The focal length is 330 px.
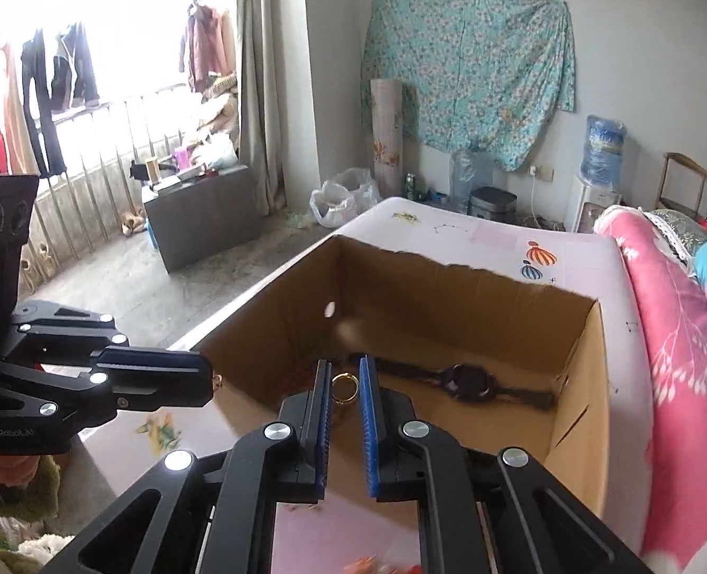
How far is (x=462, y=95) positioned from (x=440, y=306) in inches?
73.04

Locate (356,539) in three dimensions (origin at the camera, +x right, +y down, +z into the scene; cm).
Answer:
(0.5, 20.2, 20.2)

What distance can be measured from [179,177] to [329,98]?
94.7 cm

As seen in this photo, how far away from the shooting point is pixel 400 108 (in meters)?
1.767

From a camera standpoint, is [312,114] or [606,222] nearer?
[606,222]

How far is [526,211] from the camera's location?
1.833 m

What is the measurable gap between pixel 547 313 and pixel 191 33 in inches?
100.87

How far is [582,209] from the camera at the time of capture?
57.49 inches

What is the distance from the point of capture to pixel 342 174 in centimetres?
183.2

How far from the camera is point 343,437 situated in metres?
0.282

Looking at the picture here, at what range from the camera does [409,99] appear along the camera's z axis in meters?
1.816

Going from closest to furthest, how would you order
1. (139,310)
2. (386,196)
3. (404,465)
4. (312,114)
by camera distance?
(404,465)
(139,310)
(312,114)
(386,196)

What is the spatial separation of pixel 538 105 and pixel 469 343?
184.5cm

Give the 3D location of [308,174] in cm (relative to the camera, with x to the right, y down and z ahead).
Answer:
(-25.9, -66.7, 181.9)

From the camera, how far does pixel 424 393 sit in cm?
31.9

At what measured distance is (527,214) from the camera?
1.829 m

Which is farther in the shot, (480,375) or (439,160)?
(439,160)
